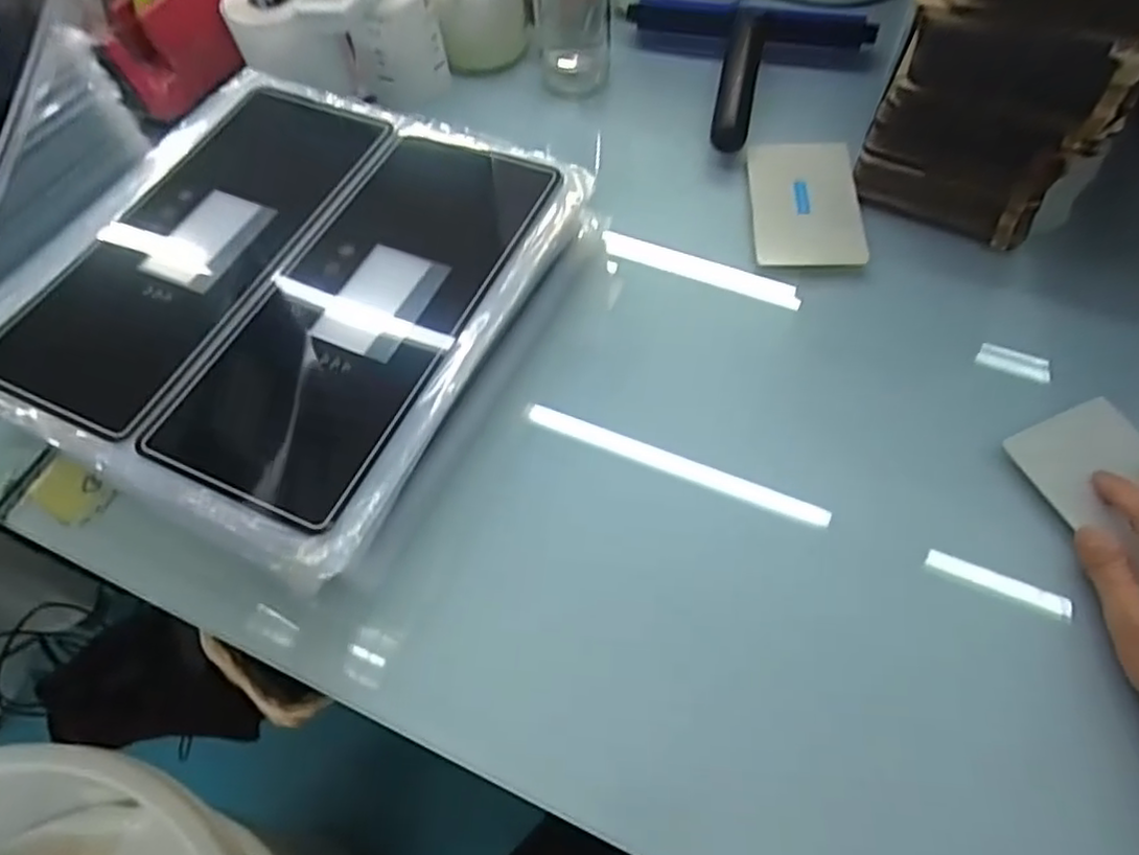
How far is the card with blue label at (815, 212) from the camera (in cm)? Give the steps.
Edges: (807, 143), (807, 267)
Physical size ≈ 9.5 cm
Size in the image = 267 - 143 = 124 px
Focal length ≈ 700 px
Distance = focal length · physical size / size in the image = 700 · 9.5 / 124 = 53.6 cm
